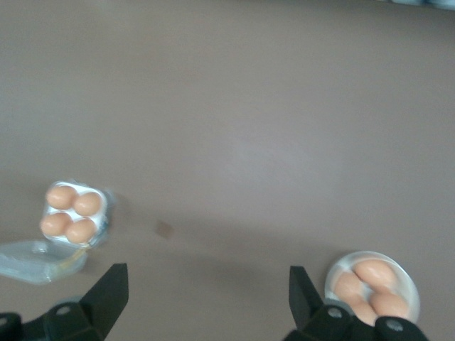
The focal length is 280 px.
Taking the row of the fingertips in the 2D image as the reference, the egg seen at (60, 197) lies above it.
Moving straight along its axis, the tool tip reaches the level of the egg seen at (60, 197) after 28.0 cm.
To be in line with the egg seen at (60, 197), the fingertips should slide 25.9 cm left.
